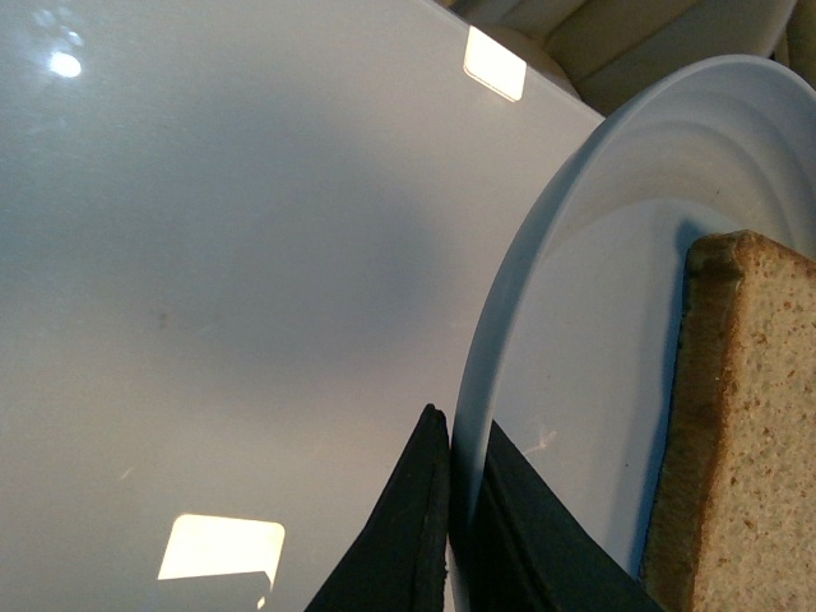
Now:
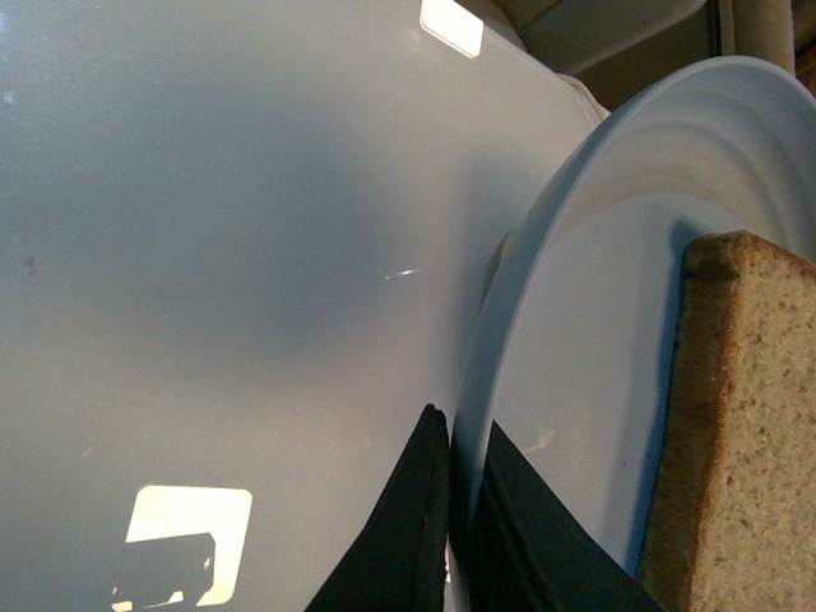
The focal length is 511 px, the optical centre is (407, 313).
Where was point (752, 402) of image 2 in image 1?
moved
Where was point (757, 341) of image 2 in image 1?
moved
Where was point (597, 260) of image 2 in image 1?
moved
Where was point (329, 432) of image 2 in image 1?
hidden
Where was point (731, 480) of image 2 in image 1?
moved
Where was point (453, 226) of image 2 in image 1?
hidden
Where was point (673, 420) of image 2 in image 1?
moved
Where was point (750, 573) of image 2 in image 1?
moved
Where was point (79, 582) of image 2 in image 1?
out of view
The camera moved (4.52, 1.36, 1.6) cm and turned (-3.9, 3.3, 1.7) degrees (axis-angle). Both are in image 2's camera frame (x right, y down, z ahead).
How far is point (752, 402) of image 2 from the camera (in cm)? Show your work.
Same point in image 1: it moved, so can't triangulate
Estimated depth ≈ 14.0 cm
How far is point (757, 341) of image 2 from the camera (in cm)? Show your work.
Same point in image 1: it moved, so can't triangulate
Estimated depth ≈ 14.3 cm
